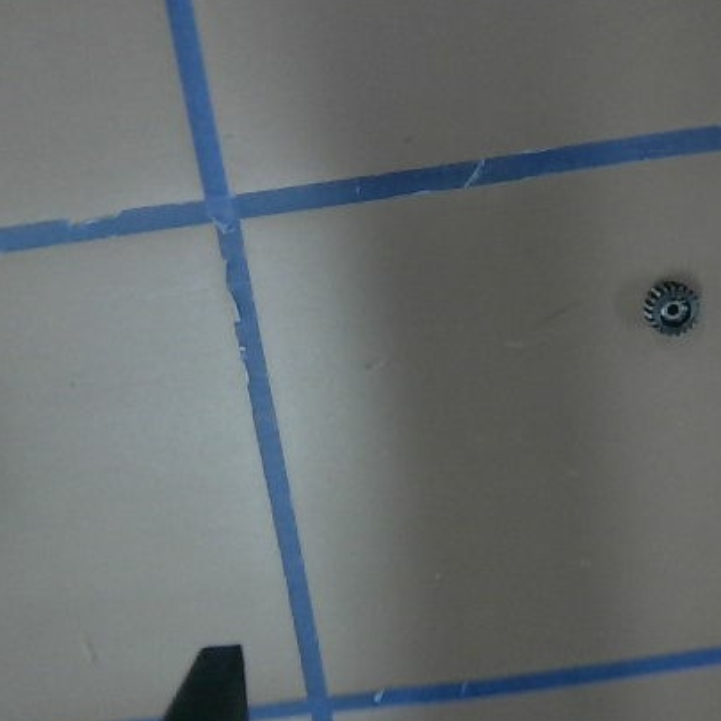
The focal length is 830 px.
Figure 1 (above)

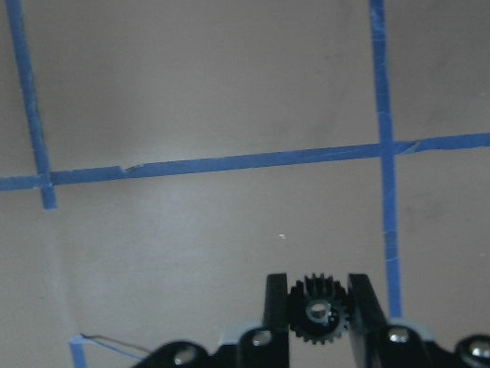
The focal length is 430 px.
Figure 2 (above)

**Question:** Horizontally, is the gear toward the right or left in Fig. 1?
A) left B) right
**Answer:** B

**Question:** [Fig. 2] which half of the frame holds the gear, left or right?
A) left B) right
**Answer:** B

